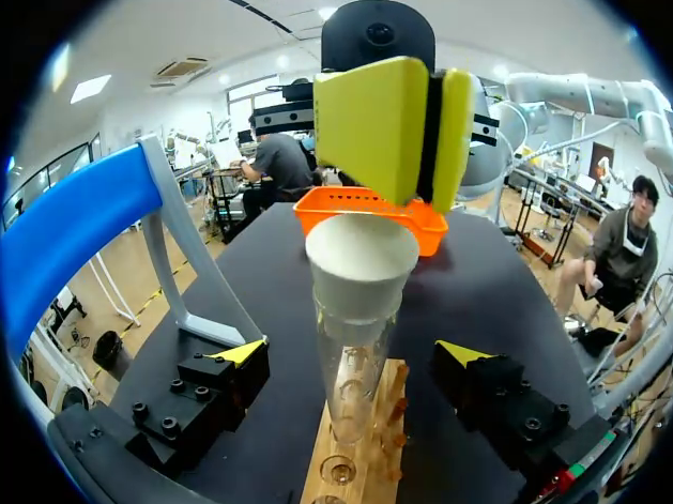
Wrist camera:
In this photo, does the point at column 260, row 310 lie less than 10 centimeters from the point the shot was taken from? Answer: No.
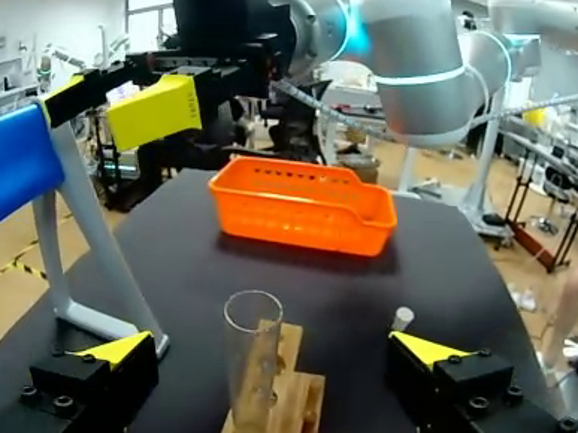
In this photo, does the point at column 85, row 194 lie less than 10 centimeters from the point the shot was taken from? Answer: No.
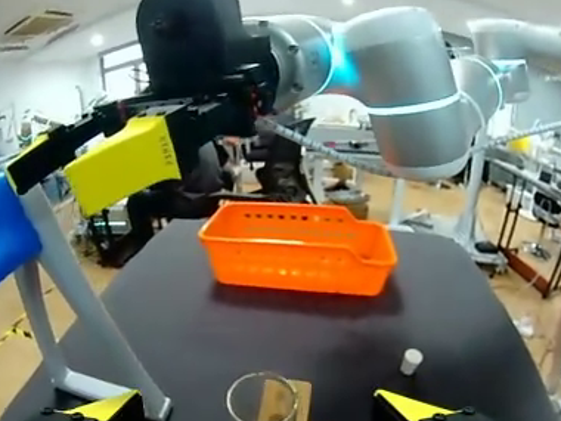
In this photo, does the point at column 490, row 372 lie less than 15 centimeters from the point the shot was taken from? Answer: No.
